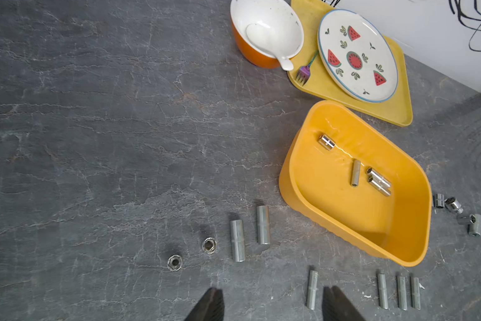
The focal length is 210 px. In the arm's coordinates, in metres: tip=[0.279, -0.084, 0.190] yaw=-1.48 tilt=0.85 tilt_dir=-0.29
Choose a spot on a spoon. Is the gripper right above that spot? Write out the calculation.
Spoon: at (258, 33)
Where the gripper would land: (214, 264)
Gap right in the picture ≈ 0.045 m
Gap up in the picture ≈ 0.340 m
Picture right, in the arm's axes = (cos(yaw), sin(yaw)) = (cos(-1.48), sin(-1.48)) = (0.091, -0.996)
Picture up, in the arm's axes = (-sin(yaw), cos(yaw)) = (0.996, 0.091)
Move = gap right * picture right + gap up * picture up = 0.045 * (0.091, -0.996) + 0.340 * (0.996, 0.091) = (0.343, -0.014) m
Goal = tip + move = (0.279, -0.084) + (0.343, -0.014) = (0.622, -0.098) m
Distance to move = sqrt(0.343^2 + (-0.014)^2) = 0.343 m
Lined up (within 0.02 m)? 0.343 >= 0.02, so no
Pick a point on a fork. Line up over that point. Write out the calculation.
Fork: at (302, 76)
Where the gripper would land: (214, 264)
Gap right in the picture ≈ 0.132 m
Gap up in the picture ≈ 0.291 m
Picture right, in the arm's axes = (cos(yaw), sin(yaw)) = (cos(-1.48), sin(-1.48)) = (0.091, -0.996)
Picture up, in the arm's axes = (-sin(yaw), cos(yaw)) = (0.996, 0.091)
Move = gap right * picture right + gap up * picture up = 0.132 * (0.091, -0.996) + 0.291 * (0.996, 0.091) = (0.302, -0.105) m
Goal = tip + move = (0.279, -0.084) + (0.302, -0.105) = (0.581, -0.189) m
Distance to move = sqrt(0.302^2 + (-0.105)^2) = 0.320 m
Lined up before the move (within 0.02 m)? 0.320 >= 0.02, so no
